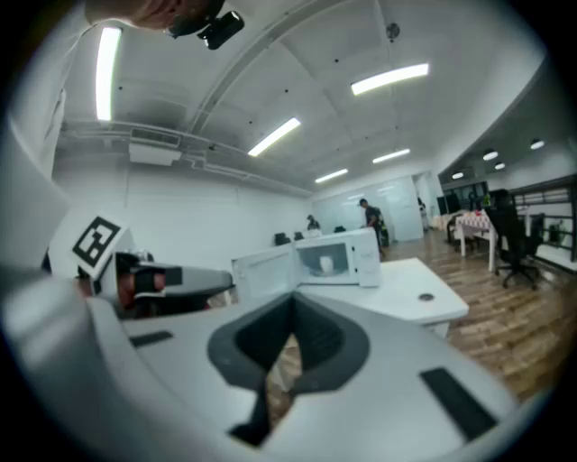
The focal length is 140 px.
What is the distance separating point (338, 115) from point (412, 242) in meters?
4.428

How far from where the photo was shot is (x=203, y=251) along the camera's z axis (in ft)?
8.863

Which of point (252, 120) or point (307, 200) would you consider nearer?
point (252, 120)

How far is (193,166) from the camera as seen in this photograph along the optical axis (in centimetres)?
236.7

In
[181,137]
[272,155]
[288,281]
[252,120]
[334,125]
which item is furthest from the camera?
[272,155]

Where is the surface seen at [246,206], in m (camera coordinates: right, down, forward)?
(-1.296, -0.628, 3.830)

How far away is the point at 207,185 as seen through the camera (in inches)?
120.55

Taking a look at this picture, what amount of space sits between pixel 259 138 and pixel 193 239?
304.2cm

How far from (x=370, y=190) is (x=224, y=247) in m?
5.426

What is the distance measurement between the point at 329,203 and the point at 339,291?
5788 millimetres

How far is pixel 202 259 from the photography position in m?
2.640

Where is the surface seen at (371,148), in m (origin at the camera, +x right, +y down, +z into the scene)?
(3.092, -3.030, 4.311)

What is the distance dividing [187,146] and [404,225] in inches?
261.67

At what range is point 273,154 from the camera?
4.168m

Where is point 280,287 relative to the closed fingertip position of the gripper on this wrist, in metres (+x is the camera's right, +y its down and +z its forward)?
(-0.042, 0.239, 0.524)

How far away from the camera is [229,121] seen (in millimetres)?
2407

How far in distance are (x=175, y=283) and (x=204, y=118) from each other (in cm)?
327.5

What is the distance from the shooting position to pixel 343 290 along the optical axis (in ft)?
1.868

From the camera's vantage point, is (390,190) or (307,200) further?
(307,200)

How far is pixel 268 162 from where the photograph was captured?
4.177 meters

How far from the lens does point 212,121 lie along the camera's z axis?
224.6 centimetres

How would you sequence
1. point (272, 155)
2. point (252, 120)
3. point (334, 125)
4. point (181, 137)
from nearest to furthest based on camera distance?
point (181, 137), point (252, 120), point (334, 125), point (272, 155)

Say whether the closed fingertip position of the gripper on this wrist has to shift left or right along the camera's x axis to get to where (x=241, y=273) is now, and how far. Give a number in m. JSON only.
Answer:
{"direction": "left", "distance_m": 0.180}

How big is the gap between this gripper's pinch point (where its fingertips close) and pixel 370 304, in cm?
47.2

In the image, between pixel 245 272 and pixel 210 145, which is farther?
pixel 210 145

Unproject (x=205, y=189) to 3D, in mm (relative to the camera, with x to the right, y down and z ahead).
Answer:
(-2139, -941, 2995)

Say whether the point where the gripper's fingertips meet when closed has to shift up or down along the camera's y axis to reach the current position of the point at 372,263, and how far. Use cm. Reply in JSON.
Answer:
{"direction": "down", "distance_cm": 9.9}
